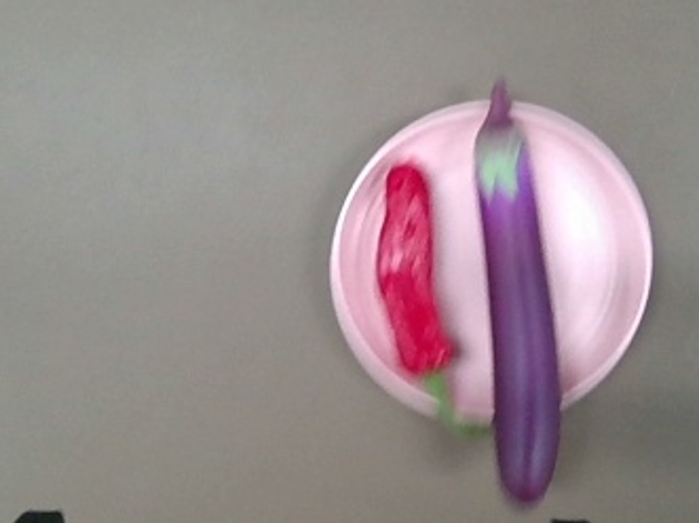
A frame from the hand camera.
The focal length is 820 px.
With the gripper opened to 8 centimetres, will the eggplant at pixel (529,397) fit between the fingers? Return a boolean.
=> true
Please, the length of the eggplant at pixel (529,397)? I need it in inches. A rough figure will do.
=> 10 inches
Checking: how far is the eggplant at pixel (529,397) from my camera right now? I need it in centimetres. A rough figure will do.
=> 48 centimetres
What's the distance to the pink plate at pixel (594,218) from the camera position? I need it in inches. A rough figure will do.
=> 21 inches
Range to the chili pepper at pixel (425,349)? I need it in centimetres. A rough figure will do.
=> 52 centimetres
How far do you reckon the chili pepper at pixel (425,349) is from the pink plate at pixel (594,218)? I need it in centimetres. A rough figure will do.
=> 14 centimetres
